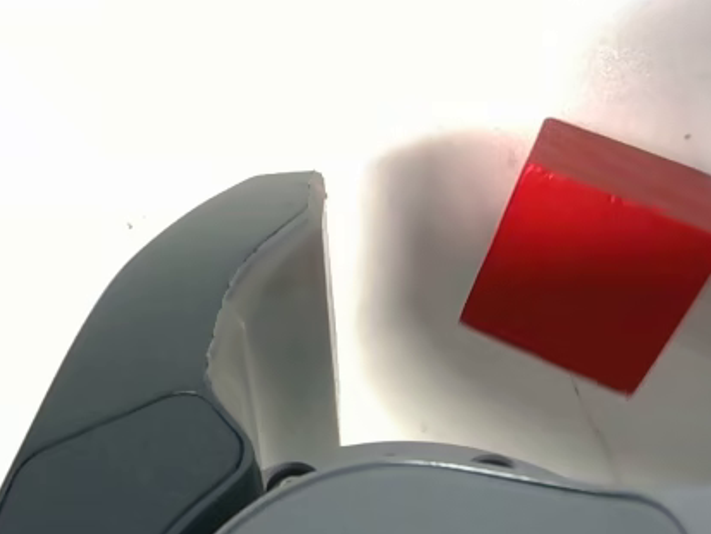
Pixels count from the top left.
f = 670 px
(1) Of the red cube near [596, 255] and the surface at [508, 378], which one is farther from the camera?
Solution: Farther: the surface at [508, 378]
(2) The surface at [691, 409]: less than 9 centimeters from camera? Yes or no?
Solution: no
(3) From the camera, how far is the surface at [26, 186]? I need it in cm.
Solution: The surface at [26, 186] sits about 23.5 centimeters away.
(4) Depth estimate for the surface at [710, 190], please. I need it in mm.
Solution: The surface at [710, 190] sits about 143 millimeters away.
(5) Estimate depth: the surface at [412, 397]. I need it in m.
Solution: About 0.217 meters from the camera.
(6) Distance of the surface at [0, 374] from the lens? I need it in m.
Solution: 0.287 meters, roughly.
